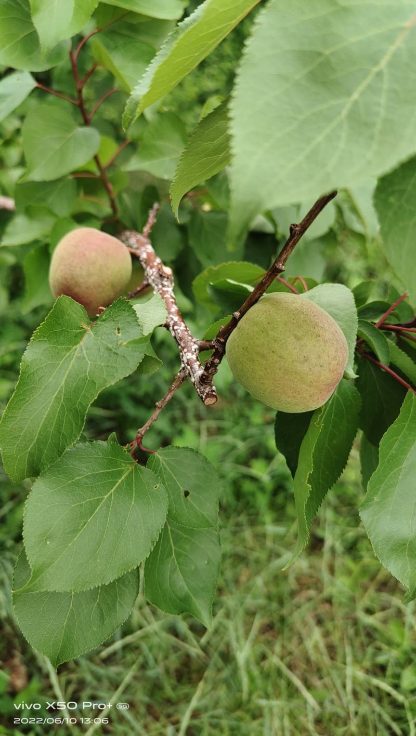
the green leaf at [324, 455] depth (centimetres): 26.8
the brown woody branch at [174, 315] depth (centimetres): 27.9
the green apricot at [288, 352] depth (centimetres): 23.7
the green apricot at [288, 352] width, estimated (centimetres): 3.9
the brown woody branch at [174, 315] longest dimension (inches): 3.0
